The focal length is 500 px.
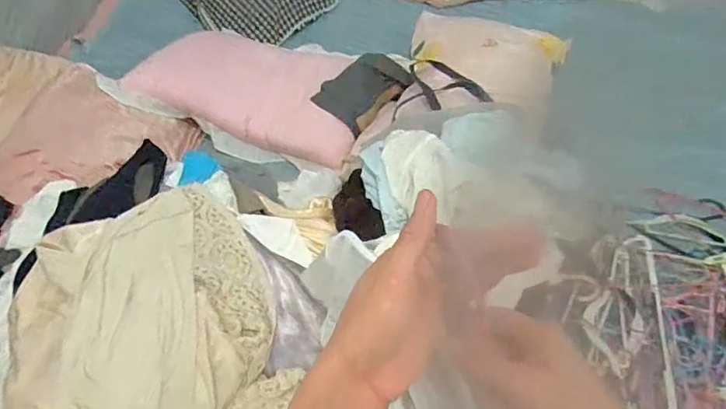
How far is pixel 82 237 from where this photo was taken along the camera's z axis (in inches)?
31.75

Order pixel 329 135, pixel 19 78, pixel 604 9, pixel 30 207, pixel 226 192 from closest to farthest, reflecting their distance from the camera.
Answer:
pixel 226 192 → pixel 30 207 → pixel 329 135 → pixel 19 78 → pixel 604 9

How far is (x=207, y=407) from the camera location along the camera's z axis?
2.255 ft

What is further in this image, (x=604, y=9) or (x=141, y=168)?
(x=604, y=9)

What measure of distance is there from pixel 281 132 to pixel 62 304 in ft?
2.20

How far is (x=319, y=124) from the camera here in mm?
1243

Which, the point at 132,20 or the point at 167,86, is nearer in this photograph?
the point at 167,86

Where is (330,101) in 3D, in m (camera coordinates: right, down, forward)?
(-0.082, -0.261, 1.258)

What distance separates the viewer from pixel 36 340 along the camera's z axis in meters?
0.73

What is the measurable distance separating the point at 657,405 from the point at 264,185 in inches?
30.66

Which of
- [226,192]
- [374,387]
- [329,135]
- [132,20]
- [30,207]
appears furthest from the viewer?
[132,20]

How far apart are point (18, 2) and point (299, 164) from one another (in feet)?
3.81

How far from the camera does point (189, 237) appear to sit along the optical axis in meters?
0.79

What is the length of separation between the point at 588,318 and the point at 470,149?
36.2cm

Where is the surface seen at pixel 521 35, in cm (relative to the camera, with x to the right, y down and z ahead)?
(43.3, -46.0, 135.1)

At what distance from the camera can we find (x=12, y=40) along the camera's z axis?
161.7 centimetres

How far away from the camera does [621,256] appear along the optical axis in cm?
93.2

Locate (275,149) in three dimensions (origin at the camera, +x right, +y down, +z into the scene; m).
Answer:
(-0.224, -0.141, 1.273)

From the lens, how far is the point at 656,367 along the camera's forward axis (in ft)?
2.66

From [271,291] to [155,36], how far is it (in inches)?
49.99

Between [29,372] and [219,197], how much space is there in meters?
0.37

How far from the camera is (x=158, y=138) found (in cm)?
123.5
